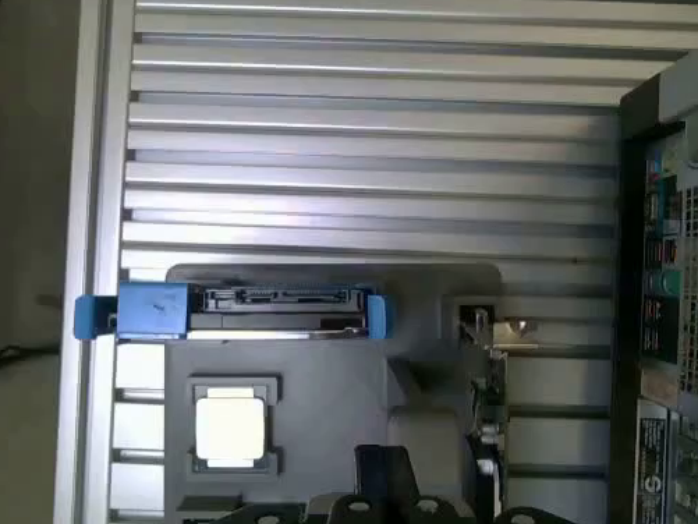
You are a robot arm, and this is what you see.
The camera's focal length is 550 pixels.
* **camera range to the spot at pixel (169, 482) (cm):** 34.5
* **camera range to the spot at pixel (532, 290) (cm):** 36.0
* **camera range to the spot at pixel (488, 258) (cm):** 36.1
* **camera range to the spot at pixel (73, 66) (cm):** 122.0
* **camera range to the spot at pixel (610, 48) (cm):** 36.4
